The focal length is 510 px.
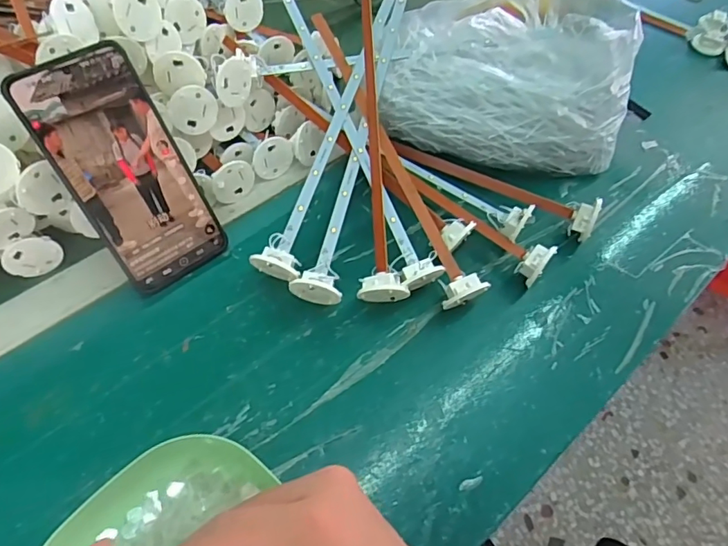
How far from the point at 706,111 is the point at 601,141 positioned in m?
0.230

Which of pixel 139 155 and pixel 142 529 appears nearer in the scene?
pixel 142 529

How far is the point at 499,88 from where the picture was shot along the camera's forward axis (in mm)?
440

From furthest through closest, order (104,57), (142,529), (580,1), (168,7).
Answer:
(580,1), (168,7), (104,57), (142,529)

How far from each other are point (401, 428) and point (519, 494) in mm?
87

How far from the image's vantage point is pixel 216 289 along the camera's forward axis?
394 millimetres

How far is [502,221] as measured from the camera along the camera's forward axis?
425 millimetres

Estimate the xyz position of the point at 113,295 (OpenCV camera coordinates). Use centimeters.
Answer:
(-19.0, 1.7, 38.8)

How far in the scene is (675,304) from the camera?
1.397ft

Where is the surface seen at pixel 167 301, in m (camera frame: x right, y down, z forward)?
(-0.150, 0.021, 0.388)

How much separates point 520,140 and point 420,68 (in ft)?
0.354

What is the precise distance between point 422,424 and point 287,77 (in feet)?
1.124

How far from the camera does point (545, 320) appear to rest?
40.5 centimetres

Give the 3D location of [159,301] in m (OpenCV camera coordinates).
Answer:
(-0.156, 0.021, 0.389)

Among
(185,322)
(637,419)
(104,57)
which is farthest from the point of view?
(637,419)

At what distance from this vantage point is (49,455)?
12.84 inches

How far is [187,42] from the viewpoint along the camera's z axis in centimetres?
44.9

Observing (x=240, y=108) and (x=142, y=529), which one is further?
(x=240, y=108)

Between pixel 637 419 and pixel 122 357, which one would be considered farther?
pixel 637 419

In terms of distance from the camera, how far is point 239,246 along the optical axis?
0.418 m

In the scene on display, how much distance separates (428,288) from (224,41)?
304 millimetres

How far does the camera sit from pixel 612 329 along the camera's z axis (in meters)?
0.408

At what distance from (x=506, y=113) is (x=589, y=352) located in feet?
0.692
